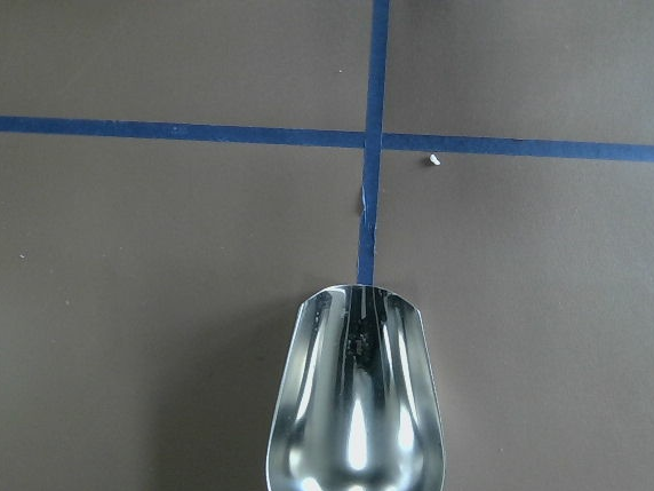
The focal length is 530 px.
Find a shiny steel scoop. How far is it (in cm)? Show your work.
Location: (356, 424)
Opposite edges: (274, 417), (439, 417)
Span in pixels = 439 - 274 = 165 px
Physical span: about 9.4 cm
Distance from the camera = focal length * physical span / span in pixels = 530 * 9.4 / 165 = 30.2 cm
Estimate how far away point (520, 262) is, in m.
0.33
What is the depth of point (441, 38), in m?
0.33
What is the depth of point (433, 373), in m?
0.33
